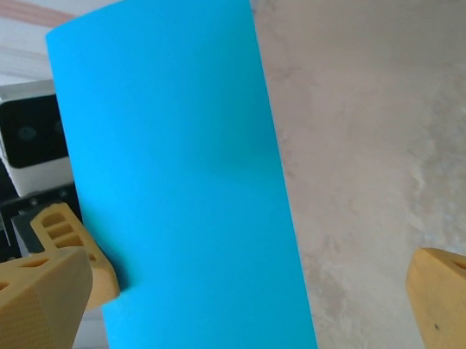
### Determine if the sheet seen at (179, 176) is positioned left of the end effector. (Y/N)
Y.

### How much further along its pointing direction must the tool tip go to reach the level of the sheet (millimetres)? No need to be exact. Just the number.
50

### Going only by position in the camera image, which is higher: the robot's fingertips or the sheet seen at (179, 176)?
The sheet seen at (179, 176).

